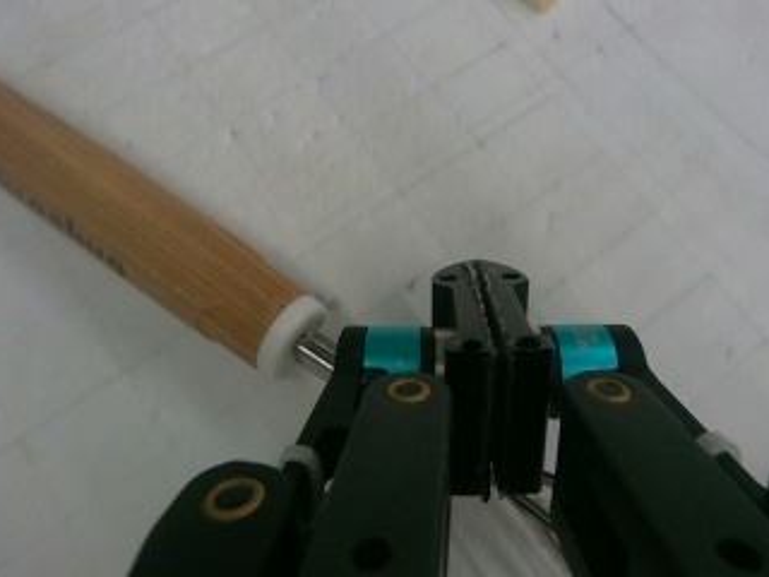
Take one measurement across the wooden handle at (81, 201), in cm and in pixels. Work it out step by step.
Real size ≈ 2.0 cm
Endpoints: (64, 228), (114, 155)
Apparent size = √((114 − 64)² + (228 − 155)²) = 88 px
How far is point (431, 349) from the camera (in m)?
0.083
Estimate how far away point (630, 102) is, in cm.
13.4
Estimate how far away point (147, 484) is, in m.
0.104
